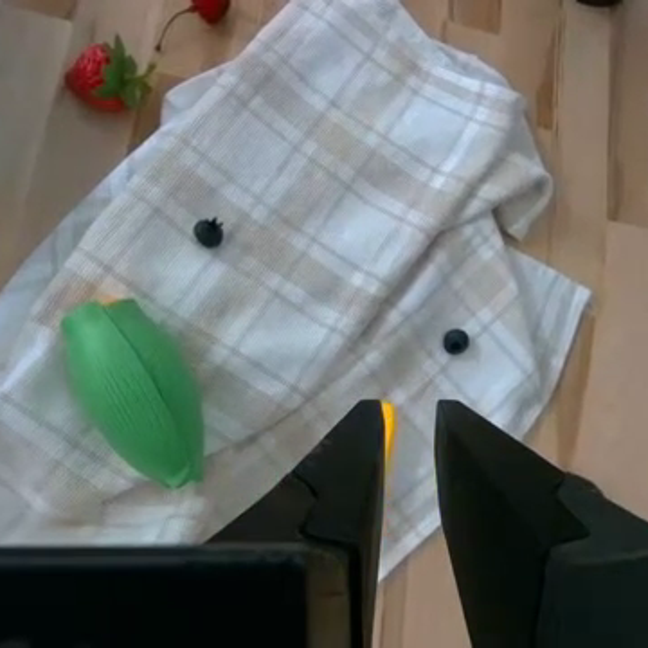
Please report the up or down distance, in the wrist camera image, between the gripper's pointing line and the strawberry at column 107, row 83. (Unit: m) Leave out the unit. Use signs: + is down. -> -0.073
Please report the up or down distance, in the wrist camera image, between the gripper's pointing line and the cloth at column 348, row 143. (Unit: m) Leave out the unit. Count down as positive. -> -0.041
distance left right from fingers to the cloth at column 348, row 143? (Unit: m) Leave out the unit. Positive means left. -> 0.021
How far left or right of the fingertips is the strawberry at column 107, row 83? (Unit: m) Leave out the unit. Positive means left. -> 0.148
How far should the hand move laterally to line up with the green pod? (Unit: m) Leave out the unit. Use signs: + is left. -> 0.107
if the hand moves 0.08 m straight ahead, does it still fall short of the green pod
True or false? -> True.
